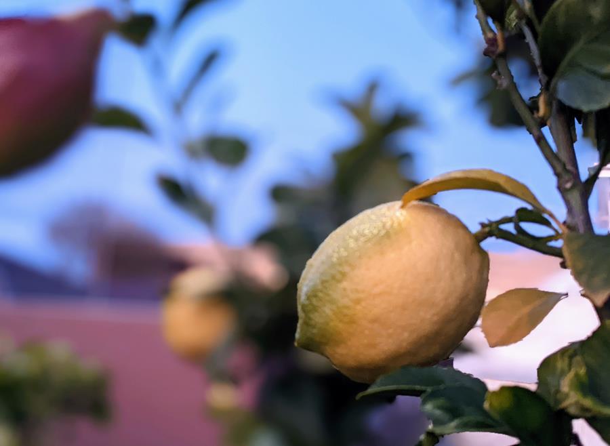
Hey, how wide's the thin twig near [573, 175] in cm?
The thin twig near [573, 175] measures 0.8 cm across.

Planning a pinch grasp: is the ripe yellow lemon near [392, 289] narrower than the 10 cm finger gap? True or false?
True.

